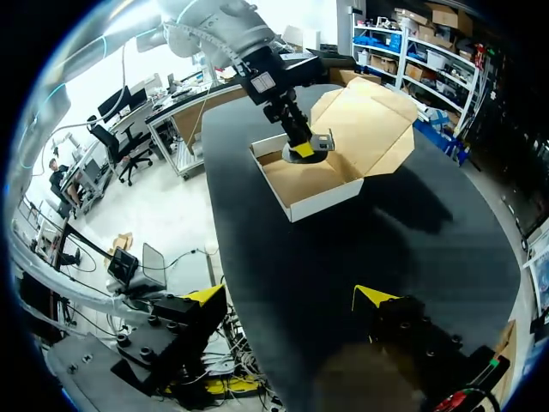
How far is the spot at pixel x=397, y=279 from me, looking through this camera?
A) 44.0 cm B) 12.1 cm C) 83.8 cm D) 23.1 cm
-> D)
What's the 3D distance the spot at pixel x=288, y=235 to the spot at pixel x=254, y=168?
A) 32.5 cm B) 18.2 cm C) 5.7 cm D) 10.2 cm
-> B)
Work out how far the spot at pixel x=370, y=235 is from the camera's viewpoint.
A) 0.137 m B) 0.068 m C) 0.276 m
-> C)
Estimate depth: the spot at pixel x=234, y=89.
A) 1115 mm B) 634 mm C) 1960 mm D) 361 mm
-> A)
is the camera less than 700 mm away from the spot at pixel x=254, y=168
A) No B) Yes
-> B)
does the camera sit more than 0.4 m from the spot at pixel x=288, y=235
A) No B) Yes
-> A)
